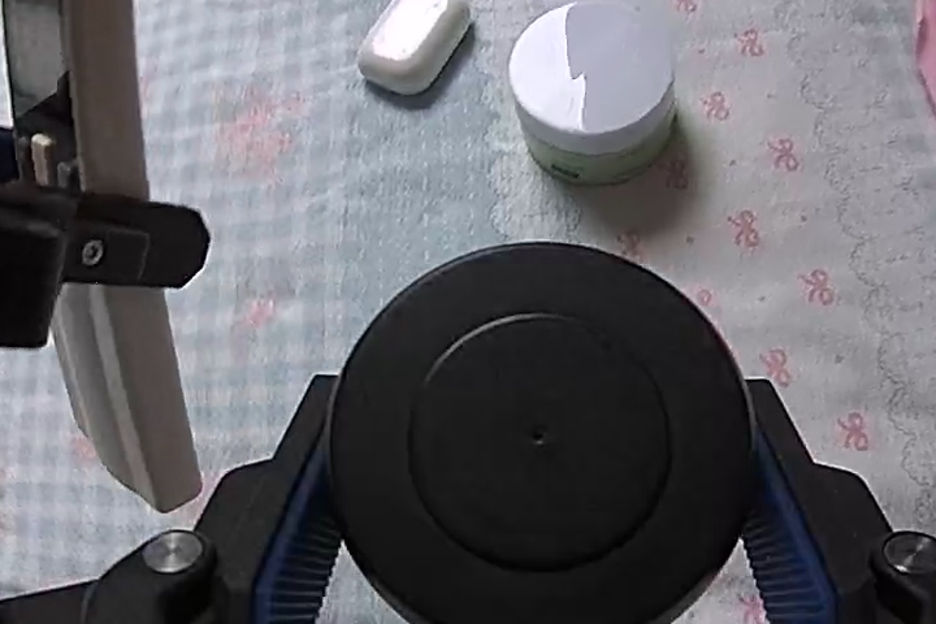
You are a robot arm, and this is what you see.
Prompt: Looking at the picture, what's the actual width of the white lid at pixel <589, 73>? (Unit: inches) Digits only.
Response: 2.7

Prompt: the depth at the white lid at pixel <589, 73>? (Unit: inches) Digits only.
Response: 12.8

